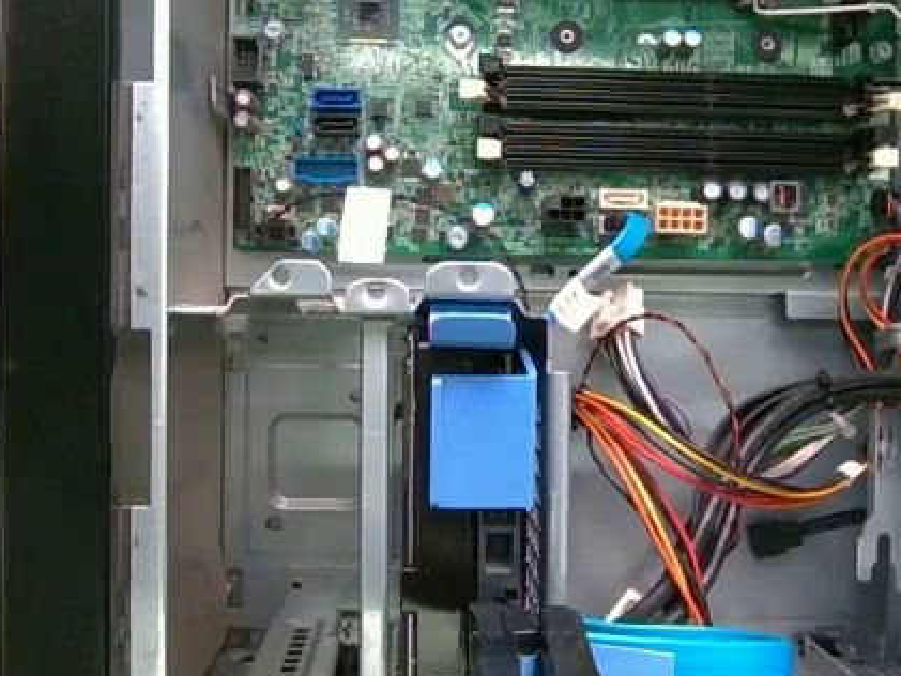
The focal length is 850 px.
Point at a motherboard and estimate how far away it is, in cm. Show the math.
Position in the image: (495, 22)
Endpoints: (232, 20), (896, 28)
Span in the image = sqrt((896 - 232)^2 + (28 - 20)^2) = 664 px
True span: about 24.2 cm
Depth = focal length * true span / span in the image = 850 * 24.2 / 664 = 31.0 cm
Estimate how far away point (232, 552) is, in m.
0.312
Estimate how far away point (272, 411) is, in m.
0.314
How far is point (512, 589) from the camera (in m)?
0.171
